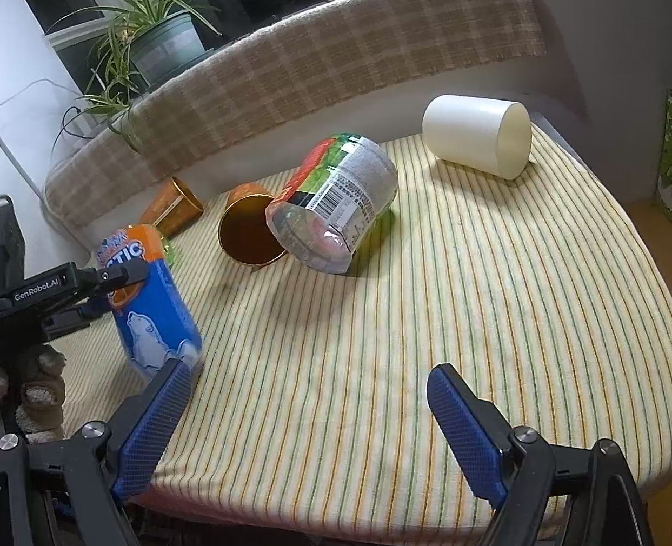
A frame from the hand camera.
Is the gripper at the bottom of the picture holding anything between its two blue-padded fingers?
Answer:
No, there is nothing between its two blue-padded fingers.
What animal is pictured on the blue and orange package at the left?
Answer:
A white bear
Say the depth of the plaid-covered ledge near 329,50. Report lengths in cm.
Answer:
The distance between the camera and the plaid-covered ledge near 329,50 comes out to 33.5 centimetres.
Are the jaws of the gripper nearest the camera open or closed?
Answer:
Wide open
